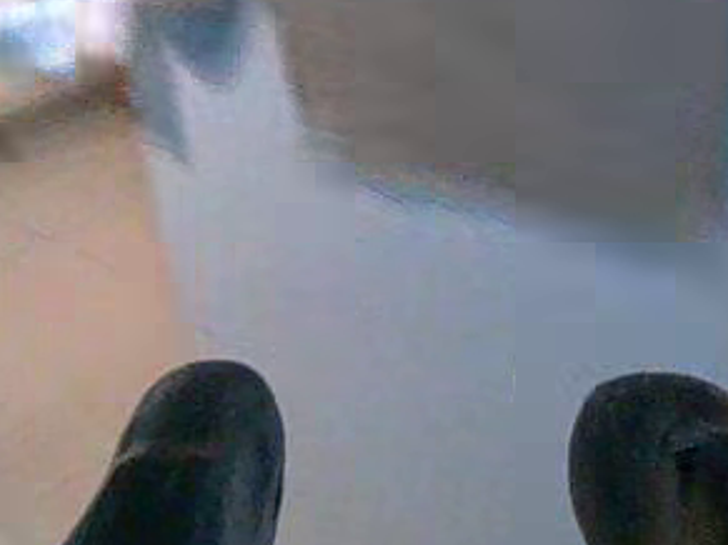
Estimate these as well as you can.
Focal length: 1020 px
What is the distance between the camera and point (338, 96) in inches? Answer in a sentence. -> The distance from the camera to point (338, 96) is 26.5 inches.
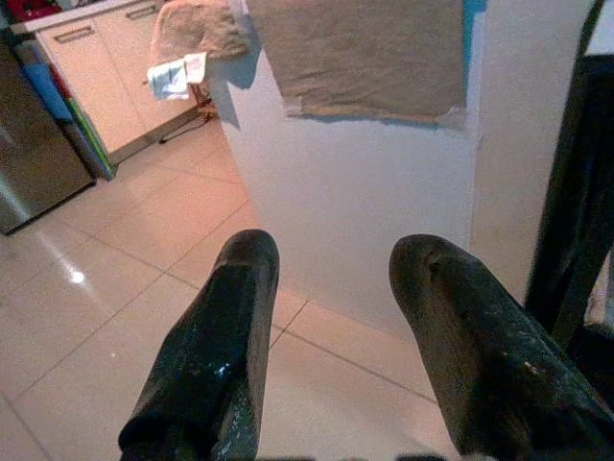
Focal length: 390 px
What is the distance between the camera and point (604, 240) in inches? Answer in a sentence. -> The distance from the camera to point (604, 240) is 16.5 inches.
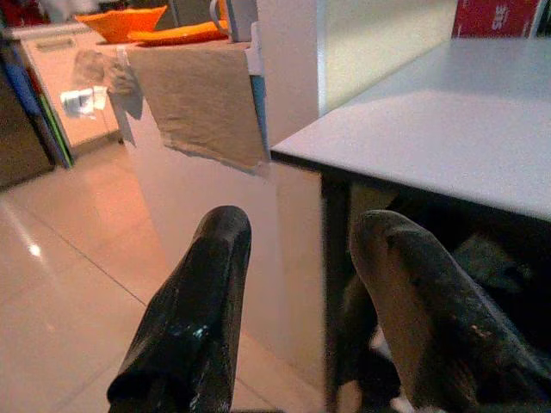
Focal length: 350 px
What is the distance between the camera and point (246, 400) in inches? Answer in a sentence. -> The distance from the camera to point (246, 400) is 32.1 inches.
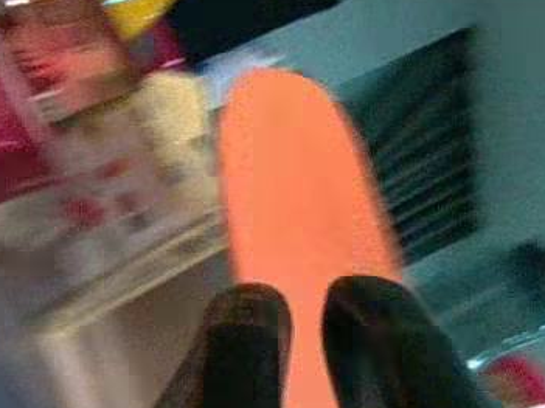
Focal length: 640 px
What is the distance between the camera and point (238, 292) in inches? Answer in a sentence. -> The distance from the camera to point (238, 292) is 3.7 inches.
